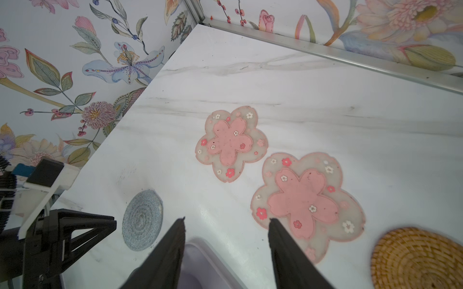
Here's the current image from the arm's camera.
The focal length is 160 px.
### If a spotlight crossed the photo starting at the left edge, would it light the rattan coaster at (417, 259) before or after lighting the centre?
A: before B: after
B: after

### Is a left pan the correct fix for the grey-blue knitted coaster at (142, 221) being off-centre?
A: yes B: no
A: yes

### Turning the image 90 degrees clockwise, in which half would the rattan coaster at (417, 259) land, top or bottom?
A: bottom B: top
A: bottom

